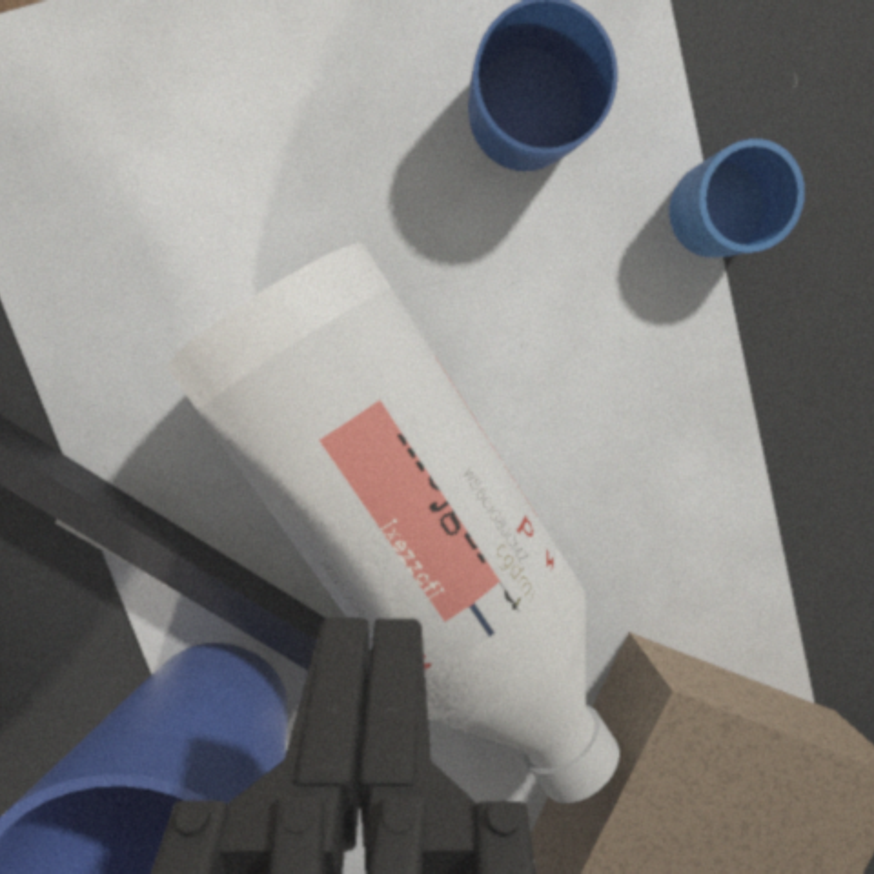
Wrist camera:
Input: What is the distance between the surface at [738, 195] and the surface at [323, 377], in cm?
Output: 16.2
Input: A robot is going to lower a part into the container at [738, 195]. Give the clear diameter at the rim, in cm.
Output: 3.0
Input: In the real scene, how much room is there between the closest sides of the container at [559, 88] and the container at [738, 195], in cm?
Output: 3.7
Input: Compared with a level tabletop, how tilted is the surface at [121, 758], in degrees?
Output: 83
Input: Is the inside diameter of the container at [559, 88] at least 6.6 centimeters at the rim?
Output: no
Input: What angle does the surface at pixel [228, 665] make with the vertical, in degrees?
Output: 7
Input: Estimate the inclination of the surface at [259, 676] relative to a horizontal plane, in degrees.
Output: 83
